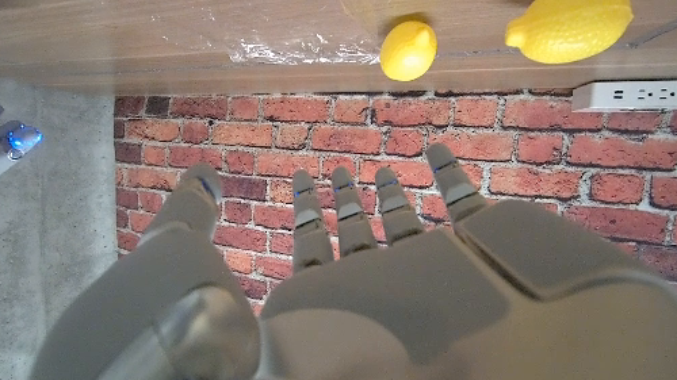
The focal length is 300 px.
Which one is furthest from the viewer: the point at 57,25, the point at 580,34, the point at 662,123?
the point at 662,123

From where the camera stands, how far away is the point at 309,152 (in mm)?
792

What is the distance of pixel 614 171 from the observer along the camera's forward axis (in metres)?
0.685

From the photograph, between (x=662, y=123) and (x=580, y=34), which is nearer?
(x=580, y=34)

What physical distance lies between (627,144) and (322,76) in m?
0.639

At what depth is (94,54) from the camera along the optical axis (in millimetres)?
475

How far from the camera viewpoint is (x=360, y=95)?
75.6 centimetres

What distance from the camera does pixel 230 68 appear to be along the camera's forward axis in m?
0.554

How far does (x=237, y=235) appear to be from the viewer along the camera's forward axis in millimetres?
859

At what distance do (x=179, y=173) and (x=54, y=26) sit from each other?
21.60 inches

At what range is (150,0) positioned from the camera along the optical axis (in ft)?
0.962

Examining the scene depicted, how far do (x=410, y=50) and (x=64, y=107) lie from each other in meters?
1.035

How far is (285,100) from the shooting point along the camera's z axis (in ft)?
2.590

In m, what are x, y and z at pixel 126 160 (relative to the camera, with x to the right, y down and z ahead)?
(-0.679, -0.088, 0.899)

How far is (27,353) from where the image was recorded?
2.587 feet

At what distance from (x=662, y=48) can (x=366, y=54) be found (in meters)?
0.380

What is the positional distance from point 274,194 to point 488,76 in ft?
1.820

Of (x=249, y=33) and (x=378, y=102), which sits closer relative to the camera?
(x=249, y=33)

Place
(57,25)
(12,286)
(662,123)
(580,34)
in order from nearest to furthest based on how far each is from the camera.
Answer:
(580,34)
(57,25)
(662,123)
(12,286)

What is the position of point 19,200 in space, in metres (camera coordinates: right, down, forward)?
(-0.864, 0.027, 0.737)

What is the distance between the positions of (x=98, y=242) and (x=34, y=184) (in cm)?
27.1

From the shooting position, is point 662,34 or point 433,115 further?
point 433,115

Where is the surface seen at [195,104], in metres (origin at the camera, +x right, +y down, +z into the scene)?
(-0.420, -0.230, 0.837)
